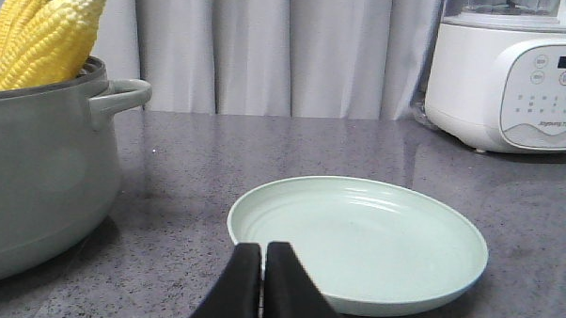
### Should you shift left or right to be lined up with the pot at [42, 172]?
Left

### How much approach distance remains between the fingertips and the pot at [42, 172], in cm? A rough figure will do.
18 centimetres

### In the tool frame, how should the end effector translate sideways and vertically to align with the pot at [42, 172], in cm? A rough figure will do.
Left by 14 centimetres; down by 4 centimetres

